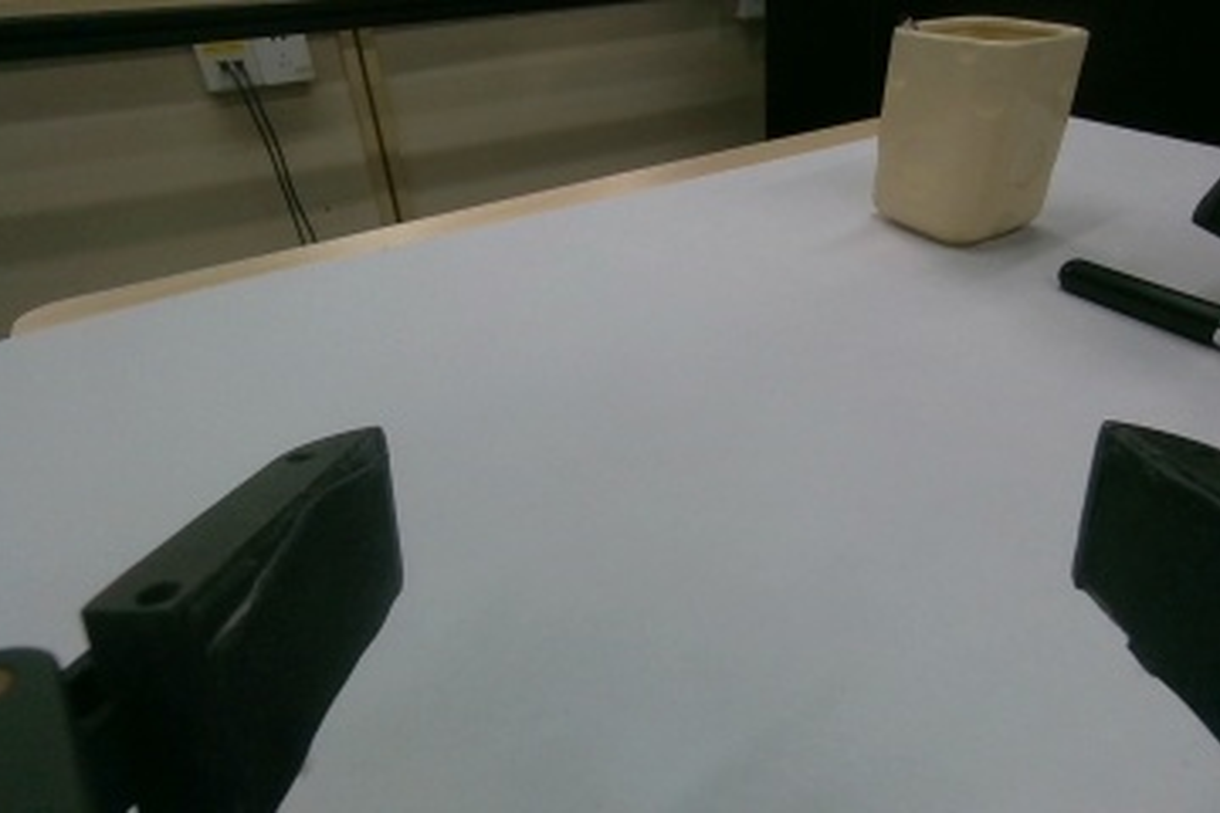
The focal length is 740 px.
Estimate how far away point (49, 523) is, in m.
0.248
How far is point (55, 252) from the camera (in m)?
1.170
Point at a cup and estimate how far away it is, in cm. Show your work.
Position in the image: (981, 86)
Edges: (881, 114), (1058, 142)
Size in the image = √((1058 − 881)² + (142 − 114)²) = 179 px
Actual size ≈ 9.7 cm
Depth = focal length × actual size ÷ size in the image = 740 × 9.7 ÷ 179 = 40.1 cm
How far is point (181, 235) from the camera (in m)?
1.260
